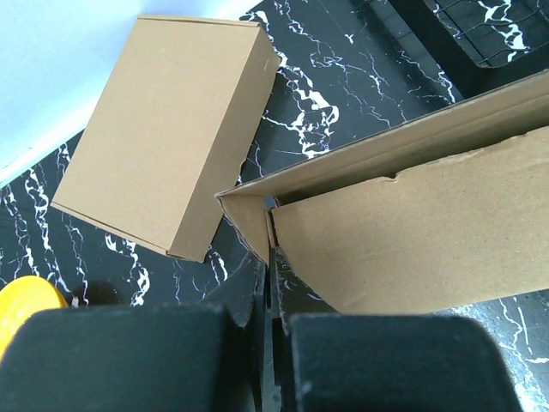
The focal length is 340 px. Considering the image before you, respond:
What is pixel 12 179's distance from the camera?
52.1cm

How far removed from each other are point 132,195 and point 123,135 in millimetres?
77

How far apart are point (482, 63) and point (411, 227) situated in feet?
0.89

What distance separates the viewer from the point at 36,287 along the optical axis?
0.39 meters

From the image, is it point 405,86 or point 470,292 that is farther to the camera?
point 405,86

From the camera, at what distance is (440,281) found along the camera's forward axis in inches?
5.82

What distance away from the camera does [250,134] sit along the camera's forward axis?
385 mm

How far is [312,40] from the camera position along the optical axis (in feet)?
1.31

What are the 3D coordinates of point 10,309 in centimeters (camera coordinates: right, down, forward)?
(-32.0, 12.1, 40.0)

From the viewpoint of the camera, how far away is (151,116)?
368 millimetres

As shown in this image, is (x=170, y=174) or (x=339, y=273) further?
(x=170, y=174)

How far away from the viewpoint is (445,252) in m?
0.15

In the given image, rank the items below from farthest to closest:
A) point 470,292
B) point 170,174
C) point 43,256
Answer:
point 43,256 > point 170,174 > point 470,292

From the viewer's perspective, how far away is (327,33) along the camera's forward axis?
0.40m

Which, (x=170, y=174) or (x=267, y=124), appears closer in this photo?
(x=170, y=174)

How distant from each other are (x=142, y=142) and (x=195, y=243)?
0.12 metres

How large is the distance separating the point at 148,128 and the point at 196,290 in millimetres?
186

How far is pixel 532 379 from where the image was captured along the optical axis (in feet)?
0.84

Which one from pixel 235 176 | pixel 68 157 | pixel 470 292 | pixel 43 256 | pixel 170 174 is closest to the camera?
pixel 470 292

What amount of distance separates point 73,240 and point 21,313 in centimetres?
10.2

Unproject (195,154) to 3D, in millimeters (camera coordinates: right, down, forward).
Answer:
(-81, -55, 336)

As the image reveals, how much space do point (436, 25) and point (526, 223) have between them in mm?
222

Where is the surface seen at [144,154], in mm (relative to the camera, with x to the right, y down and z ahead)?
(-141, -58, 358)
